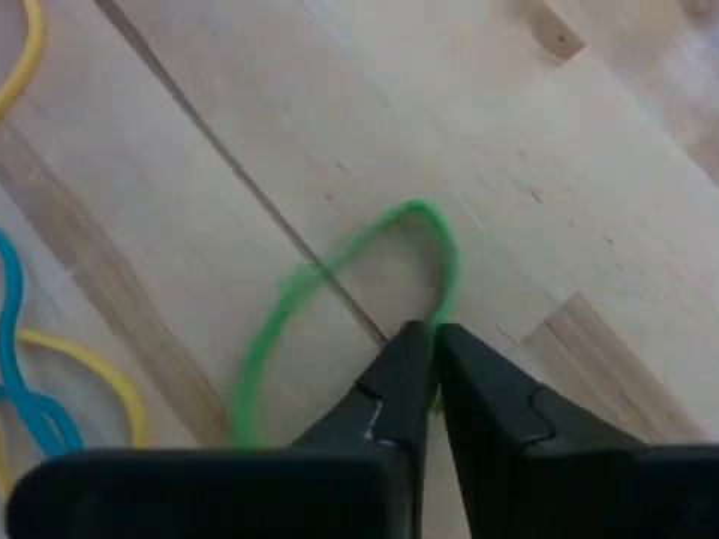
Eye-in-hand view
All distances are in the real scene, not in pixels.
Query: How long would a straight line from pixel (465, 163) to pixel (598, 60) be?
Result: 3.7 centimetres
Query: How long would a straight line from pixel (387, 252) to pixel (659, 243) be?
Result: 5.6 centimetres
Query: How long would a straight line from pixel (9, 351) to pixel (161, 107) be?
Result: 5.5 centimetres
